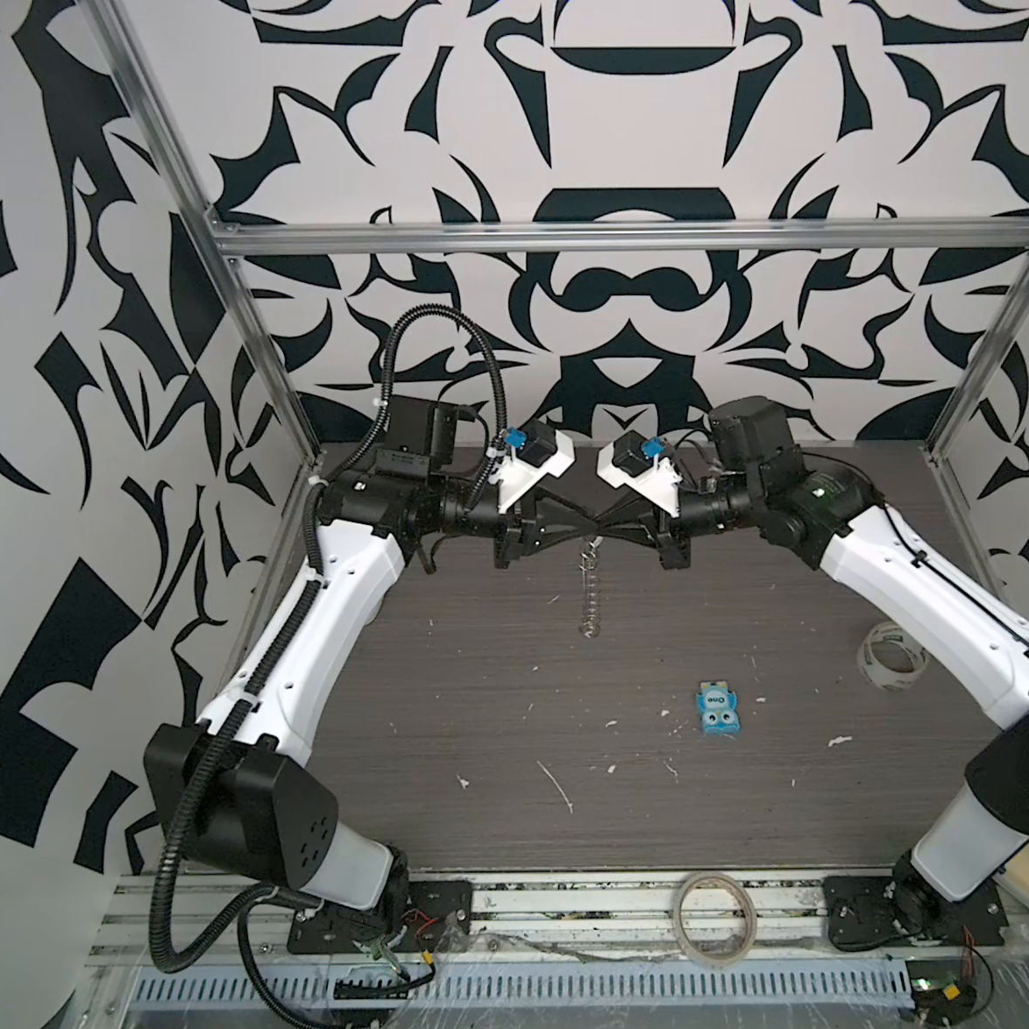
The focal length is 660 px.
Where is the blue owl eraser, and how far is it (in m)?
(720, 707), 0.899 m
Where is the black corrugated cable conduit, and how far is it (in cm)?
(166, 954), 36.1 cm
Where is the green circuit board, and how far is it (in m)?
(943, 994), 0.716 m
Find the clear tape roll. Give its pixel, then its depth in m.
(749, 898), 0.758 m
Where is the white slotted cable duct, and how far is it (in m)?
(462, 983), 0.716 m
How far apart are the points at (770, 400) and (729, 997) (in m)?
0.63
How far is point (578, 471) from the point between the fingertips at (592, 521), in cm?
9.8
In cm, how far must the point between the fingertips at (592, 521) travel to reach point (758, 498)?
18.2
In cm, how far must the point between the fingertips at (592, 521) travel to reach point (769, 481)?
19.3
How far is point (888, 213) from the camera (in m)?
0.95
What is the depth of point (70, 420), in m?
0.71
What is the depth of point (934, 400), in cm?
121.1
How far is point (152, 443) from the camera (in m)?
0.84
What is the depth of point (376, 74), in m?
0.80
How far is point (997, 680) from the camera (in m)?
0.46
